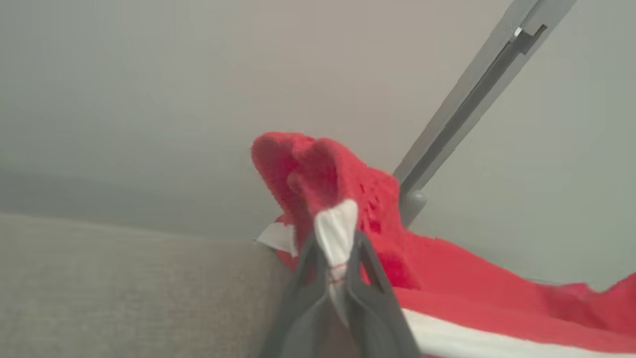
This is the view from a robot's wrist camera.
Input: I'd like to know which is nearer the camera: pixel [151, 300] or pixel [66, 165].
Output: pixel [151, 300]
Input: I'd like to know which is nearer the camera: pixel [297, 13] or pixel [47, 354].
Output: pixel [47, 354]
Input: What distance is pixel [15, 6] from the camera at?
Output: ~299 mm
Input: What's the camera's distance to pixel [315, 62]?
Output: ~378 mm
